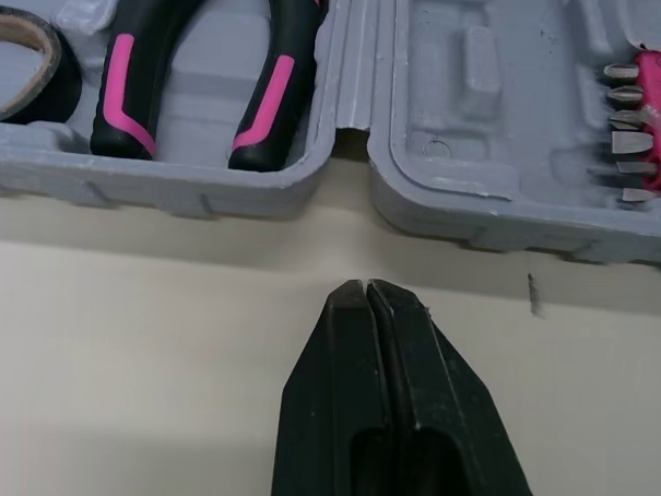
- How much farther than the surface at (641, 339) is the surface at (589, 86) from the camera? A rough figure will do.
- 2 centimetres.
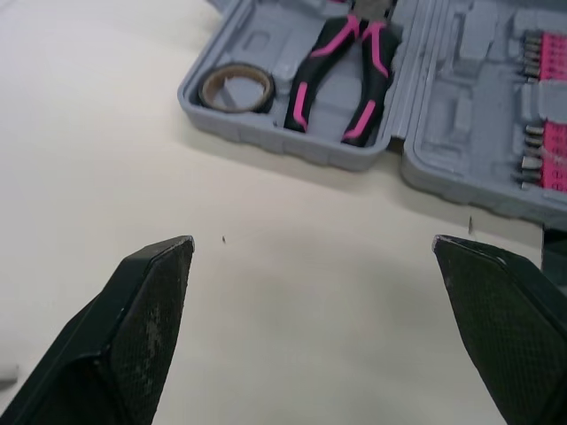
- How much farther than the surface at (539, 279) is the surface at (275, 295) from the camera? A rough figure will do.
- 9 centimetres.
